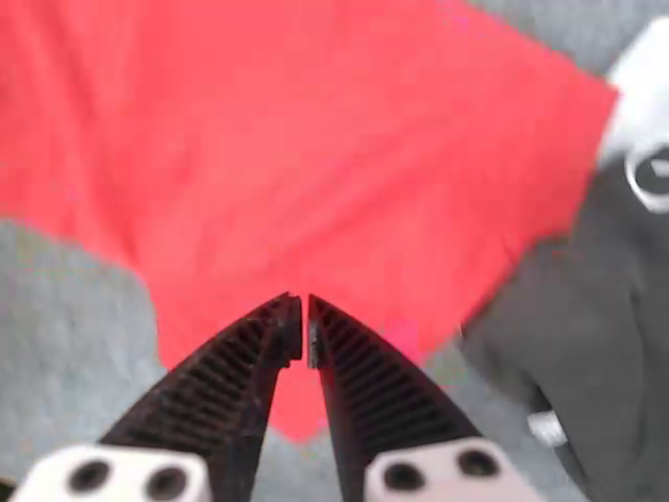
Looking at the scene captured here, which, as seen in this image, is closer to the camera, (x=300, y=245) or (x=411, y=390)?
(x=411, y=390)

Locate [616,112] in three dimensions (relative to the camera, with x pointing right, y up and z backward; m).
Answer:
(0.117, 0.054, -0.194)

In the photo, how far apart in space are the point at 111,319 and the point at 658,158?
0.839ft

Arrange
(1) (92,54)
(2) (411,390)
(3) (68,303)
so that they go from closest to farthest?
1. (2) (411,390)
2. (1) (92,54)
3. (3) (68,303)

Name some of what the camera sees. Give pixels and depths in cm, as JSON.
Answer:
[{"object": "red shirt", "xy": [313, 156], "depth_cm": 21.0}, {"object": "dark shirt", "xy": [596, 314], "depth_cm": 20.0}]

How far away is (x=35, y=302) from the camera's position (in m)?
0.237

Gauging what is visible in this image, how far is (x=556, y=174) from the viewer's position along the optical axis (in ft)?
0.675

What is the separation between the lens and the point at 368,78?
0.651 feet

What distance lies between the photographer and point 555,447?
24.7 cm

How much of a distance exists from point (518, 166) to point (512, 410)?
13.6cm

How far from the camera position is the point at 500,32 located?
0.630ft

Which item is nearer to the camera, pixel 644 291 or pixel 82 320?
pixel 644 291

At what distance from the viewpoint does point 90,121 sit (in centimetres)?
20.4

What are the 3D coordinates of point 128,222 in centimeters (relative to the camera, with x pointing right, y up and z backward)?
(-9.3, 1.1, -22.1)

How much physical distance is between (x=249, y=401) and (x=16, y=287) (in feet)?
0.638

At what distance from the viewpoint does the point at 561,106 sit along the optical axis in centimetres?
20.2

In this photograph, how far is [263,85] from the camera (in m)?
0.199

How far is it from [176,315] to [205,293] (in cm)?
2.0
